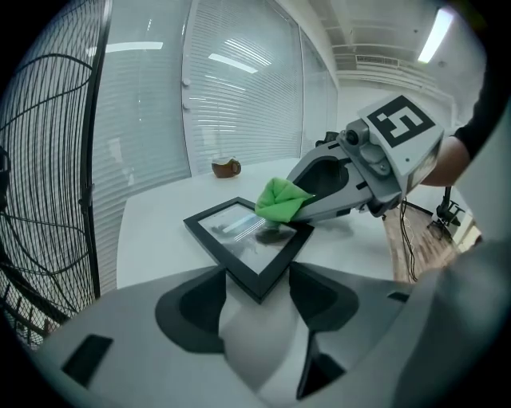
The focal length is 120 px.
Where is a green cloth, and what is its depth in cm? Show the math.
Position in the image: (281, 200)
Edges: (270, 220), (293, 184)
Size in pixels = sqrt((293 - 270)^2 + (220 - 184)^2) = 43 px
Physical size: about 5.2 cm
Depth = focal length * physical size / size in pixels = 120 * 5.2 / 43 = 14.5 cm
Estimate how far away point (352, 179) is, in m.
0.110
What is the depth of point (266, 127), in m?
0.684
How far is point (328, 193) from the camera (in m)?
0.124
